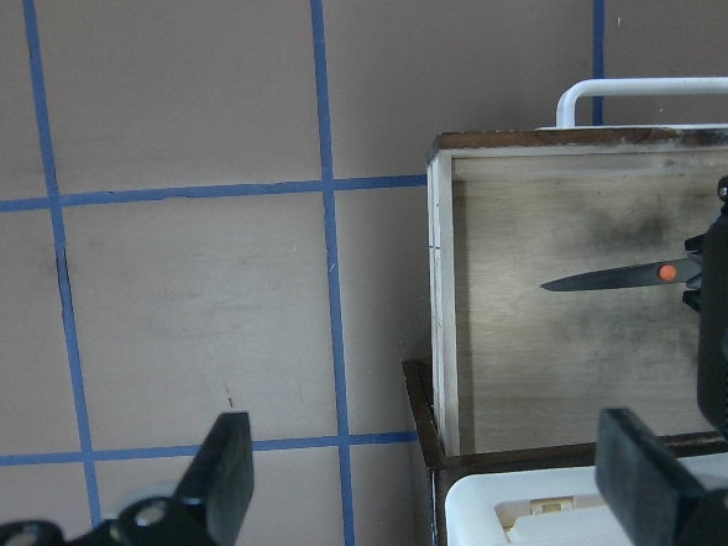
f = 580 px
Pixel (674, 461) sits 11.2 cm from the camera.
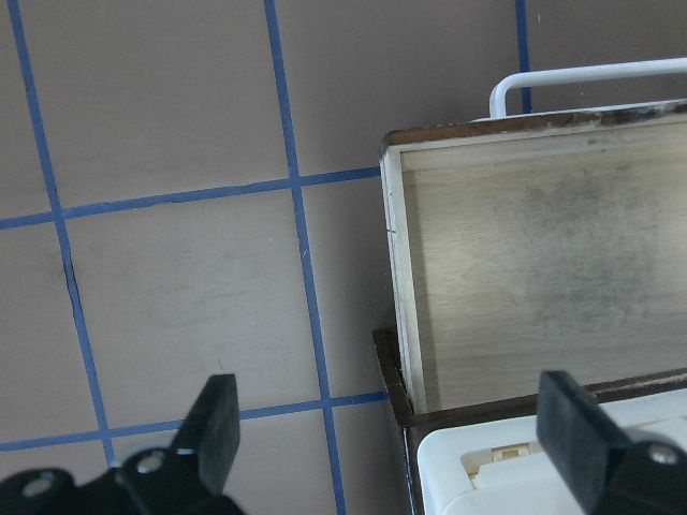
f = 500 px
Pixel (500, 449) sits 29.3 cm from the camera.
